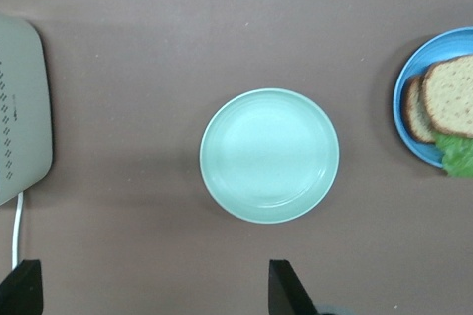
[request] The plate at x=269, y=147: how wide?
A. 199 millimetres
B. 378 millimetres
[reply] A.
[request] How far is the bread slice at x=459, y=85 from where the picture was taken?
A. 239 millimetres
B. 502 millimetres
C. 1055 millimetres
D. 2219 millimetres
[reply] B.
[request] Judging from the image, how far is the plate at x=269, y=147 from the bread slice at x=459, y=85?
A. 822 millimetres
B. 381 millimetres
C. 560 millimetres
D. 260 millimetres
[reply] D.
